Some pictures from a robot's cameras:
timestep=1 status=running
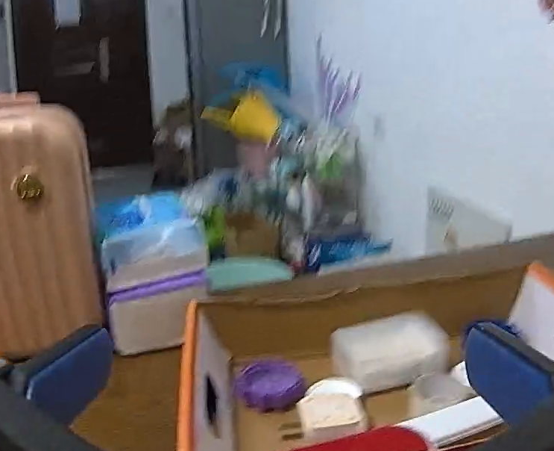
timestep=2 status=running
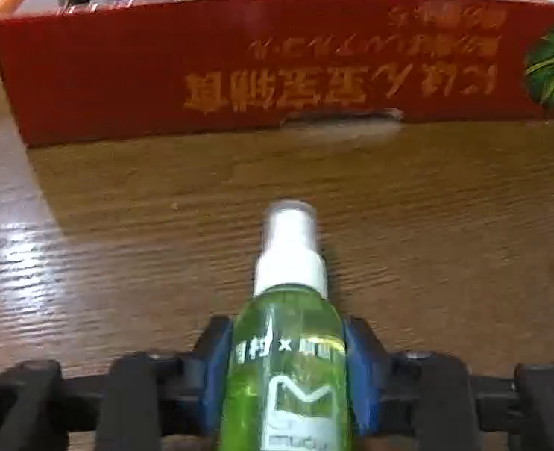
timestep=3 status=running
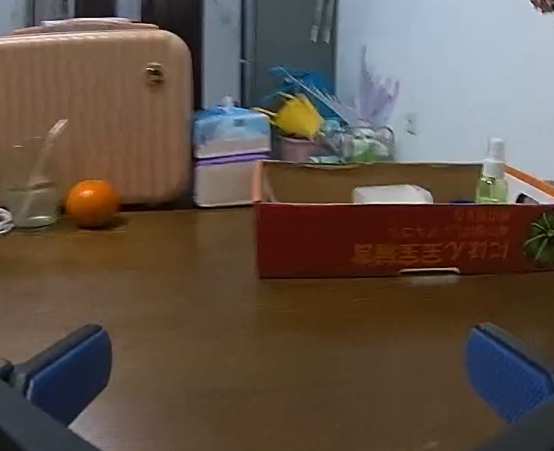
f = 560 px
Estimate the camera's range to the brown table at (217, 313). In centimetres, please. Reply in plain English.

43.9 cm from the camera.

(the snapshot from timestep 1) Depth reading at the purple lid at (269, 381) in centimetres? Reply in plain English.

44.7 cm from the camera.

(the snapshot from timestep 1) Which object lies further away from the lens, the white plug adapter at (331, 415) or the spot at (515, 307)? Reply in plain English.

The spot at (515, 307) is the more distant one.

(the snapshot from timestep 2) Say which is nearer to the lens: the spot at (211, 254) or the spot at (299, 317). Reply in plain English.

the spot at (299, 317)

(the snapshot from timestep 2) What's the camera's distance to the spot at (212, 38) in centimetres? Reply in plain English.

It's roughly 23.1 cm from the lens.

